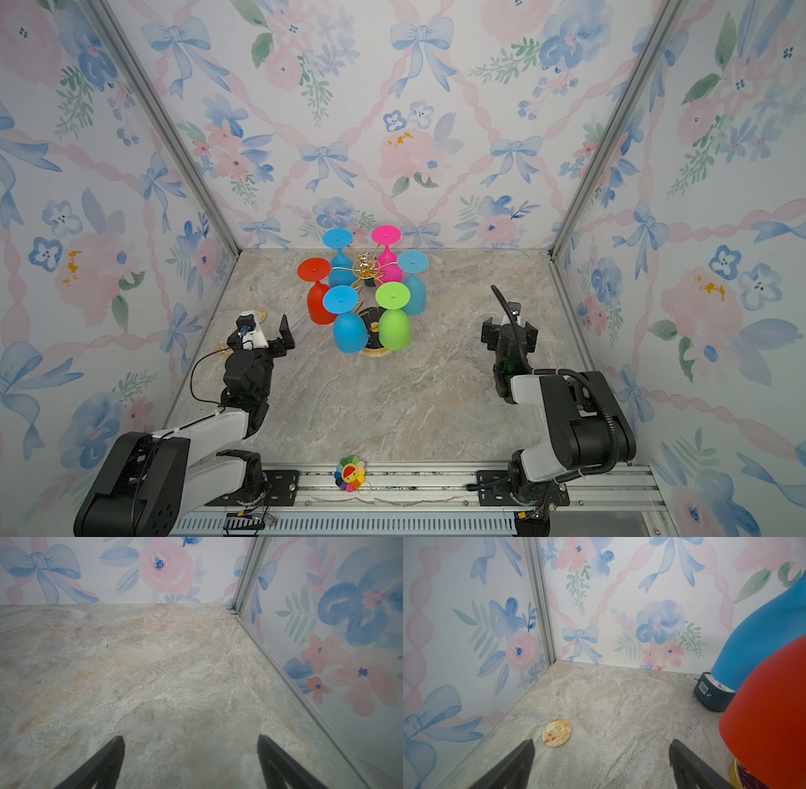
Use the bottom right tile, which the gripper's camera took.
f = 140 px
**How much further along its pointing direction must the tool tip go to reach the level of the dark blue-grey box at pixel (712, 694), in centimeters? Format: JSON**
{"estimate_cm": 20.6}

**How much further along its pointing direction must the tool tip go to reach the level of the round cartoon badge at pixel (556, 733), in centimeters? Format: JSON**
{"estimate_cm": 13.7}

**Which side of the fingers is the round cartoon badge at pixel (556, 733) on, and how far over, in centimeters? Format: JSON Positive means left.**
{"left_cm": 8.7}

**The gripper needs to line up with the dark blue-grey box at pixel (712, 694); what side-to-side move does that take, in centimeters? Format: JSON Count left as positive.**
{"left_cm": -26.6}

